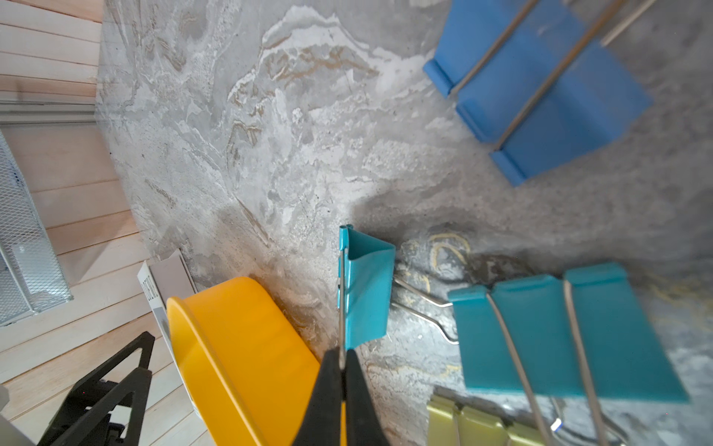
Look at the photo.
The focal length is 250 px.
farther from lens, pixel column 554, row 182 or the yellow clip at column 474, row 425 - The yellow clip at column 474, row 425
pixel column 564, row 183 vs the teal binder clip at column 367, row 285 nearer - Pixel column 564, row 183
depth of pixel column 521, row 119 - 7.0 cm
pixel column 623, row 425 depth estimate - 8.6 cm
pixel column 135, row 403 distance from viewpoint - 21.0 cm
